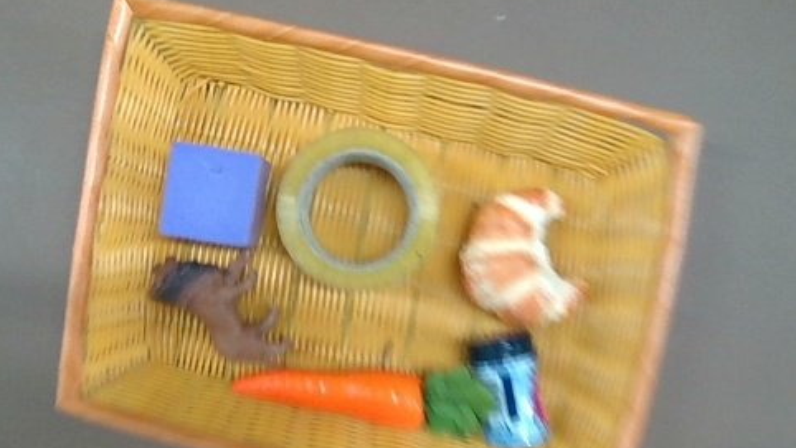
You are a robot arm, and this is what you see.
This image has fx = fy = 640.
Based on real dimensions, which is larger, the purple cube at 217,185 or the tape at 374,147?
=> the tape
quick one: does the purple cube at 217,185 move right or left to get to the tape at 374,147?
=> right
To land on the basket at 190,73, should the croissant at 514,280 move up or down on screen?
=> up
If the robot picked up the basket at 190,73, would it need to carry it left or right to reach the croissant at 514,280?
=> right
